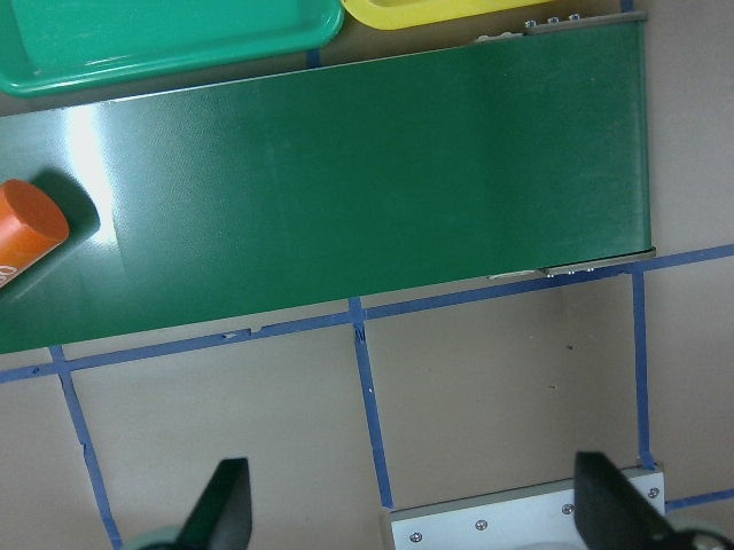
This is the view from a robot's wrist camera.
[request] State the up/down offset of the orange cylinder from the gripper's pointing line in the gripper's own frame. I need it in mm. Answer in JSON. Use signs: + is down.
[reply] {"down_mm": -69}
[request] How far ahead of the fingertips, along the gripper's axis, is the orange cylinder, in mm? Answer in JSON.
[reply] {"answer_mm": 166}
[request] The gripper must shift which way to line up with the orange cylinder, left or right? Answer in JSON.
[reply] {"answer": "left"}
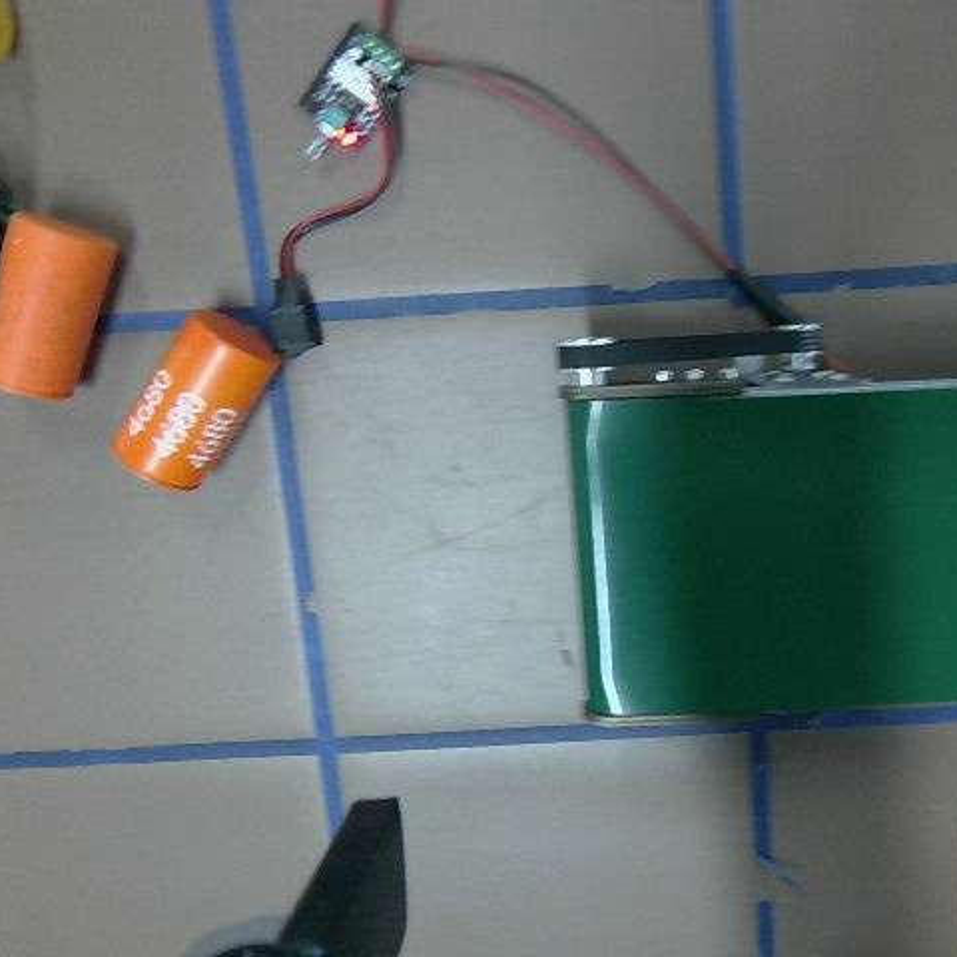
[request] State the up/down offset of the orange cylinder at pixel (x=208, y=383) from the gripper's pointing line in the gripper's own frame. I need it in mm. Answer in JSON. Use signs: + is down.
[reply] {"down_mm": -72}
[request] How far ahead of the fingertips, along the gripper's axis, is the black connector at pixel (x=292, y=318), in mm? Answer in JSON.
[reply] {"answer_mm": 299}
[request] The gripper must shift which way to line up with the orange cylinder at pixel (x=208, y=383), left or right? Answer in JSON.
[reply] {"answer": "left"}
